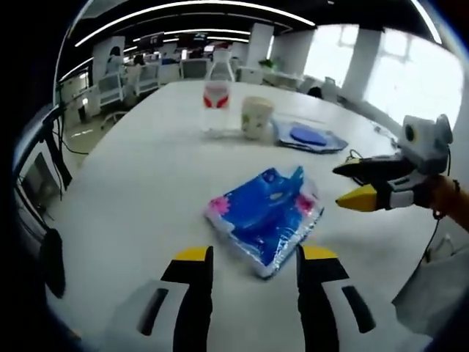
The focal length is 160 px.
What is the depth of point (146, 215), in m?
0.156
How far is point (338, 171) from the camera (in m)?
0.206
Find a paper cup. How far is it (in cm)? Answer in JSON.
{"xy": [258, 109], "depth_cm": 27.0}
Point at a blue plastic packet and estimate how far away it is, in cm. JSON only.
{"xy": [271, 213], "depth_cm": 17.4}
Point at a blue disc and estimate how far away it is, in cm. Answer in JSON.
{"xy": [305, 136], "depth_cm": 36.0}
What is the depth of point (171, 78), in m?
3.457
